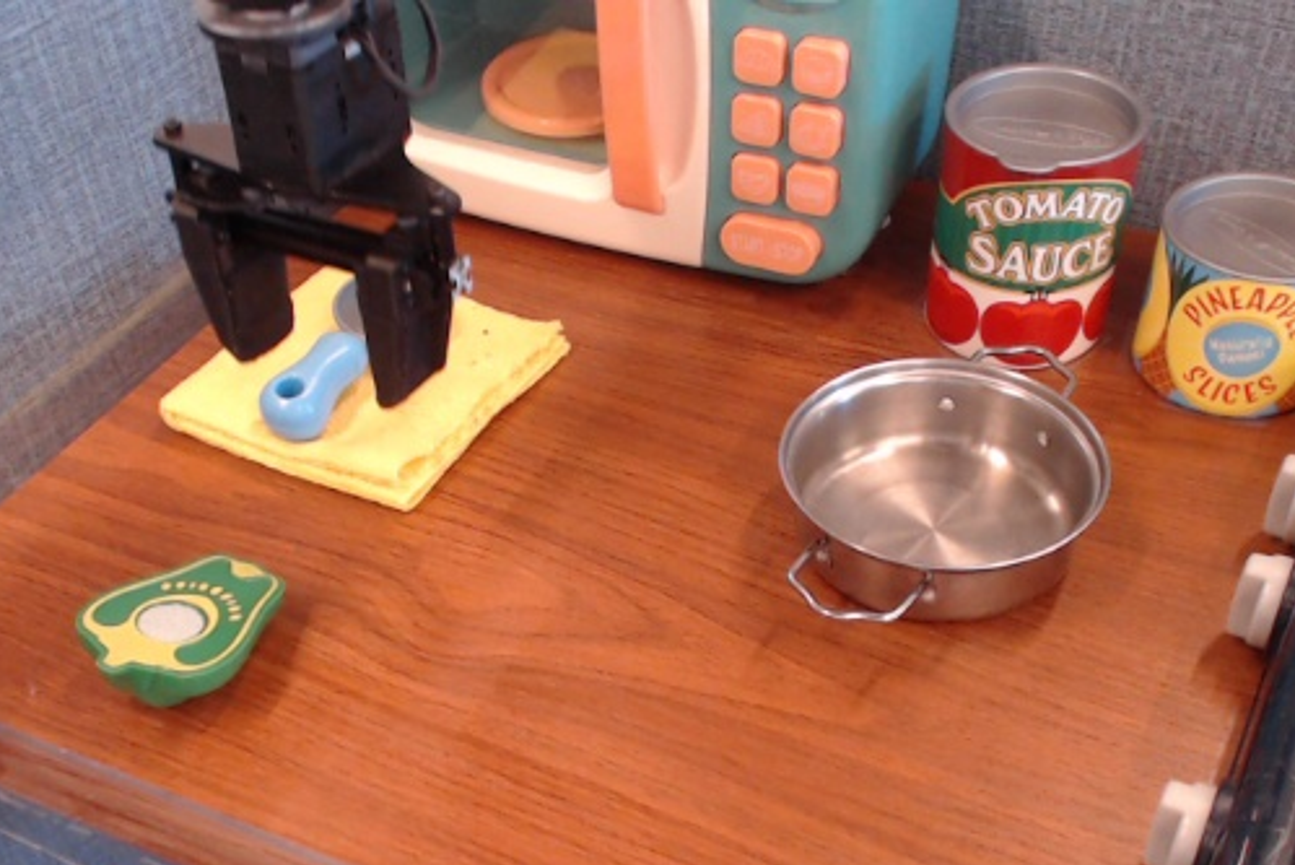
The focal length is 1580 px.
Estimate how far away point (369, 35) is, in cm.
42.7
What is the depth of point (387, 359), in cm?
45.2
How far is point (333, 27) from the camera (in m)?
0.40
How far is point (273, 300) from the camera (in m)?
0.49
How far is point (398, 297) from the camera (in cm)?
43.4
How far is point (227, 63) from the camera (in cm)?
41.5
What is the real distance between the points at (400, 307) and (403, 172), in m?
0.04
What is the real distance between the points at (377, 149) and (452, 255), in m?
0.04
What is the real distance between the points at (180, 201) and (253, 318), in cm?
4.2
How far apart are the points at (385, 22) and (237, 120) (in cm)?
4.9
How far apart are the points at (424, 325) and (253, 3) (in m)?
0.10
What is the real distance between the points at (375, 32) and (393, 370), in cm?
9.1
